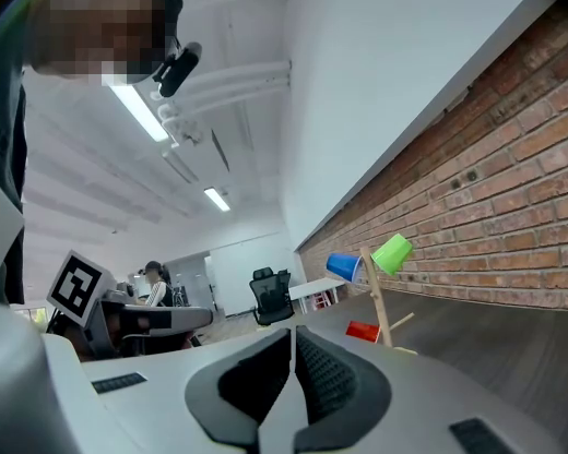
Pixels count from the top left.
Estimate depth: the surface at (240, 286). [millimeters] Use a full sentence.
The camera is separated from the surface at (240, 286) by 4411 millimeters.
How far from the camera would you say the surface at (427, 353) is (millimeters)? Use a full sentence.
The estimated depth of the surface at (427, 353) from the camera is 275 millimeters.
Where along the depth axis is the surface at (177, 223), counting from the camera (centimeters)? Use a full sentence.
Measured from the camera, the surface at (177, 223) is 474.1 centimeters away.
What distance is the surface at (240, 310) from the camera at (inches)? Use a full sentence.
The distance from the camera to the surface at (240, 310) is 168.3 inches.
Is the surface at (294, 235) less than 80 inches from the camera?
No
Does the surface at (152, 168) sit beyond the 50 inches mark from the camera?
Yes
